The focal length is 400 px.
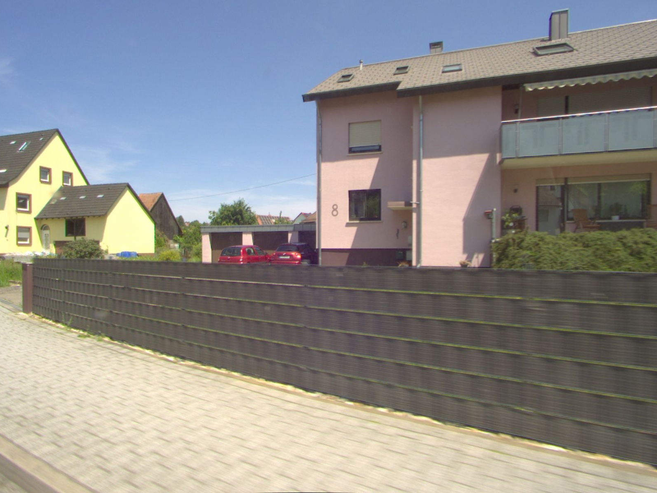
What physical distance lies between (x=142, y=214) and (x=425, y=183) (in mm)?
30727

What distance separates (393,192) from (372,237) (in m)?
2.01

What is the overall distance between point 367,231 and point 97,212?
26758mm

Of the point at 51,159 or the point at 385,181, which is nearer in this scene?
the point at 385,181

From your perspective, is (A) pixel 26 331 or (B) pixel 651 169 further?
(B) pixel 651 169

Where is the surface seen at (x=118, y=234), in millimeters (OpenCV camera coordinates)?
(-18544, -1020, 34655)

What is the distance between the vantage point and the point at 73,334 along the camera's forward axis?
671 cm

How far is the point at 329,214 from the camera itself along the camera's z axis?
1804cm

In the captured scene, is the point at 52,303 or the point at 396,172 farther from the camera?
the point at 396,172

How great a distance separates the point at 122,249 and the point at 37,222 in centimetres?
844

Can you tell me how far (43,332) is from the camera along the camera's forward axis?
22.3 ft

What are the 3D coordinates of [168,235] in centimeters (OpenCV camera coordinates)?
(-2637, -181, 6501)

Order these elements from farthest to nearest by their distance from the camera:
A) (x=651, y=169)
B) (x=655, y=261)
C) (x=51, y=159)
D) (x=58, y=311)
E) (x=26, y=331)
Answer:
(x=51, y=159)
(x=651, y=169)
(x=655, y=261)
(x=58, y=311)
(x=26, y=331)

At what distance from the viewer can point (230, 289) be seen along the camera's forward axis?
466 cm

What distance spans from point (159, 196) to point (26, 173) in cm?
2862

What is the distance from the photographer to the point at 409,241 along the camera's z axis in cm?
1702

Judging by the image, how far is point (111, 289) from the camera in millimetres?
6339

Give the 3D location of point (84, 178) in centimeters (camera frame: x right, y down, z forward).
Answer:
(-2511, -669, 4022)

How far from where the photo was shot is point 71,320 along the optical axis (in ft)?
23.7

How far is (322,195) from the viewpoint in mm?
18124

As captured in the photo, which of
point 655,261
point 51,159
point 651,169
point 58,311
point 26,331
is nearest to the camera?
point 26,331

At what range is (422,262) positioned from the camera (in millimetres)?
15277

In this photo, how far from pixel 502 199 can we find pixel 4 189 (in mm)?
38822
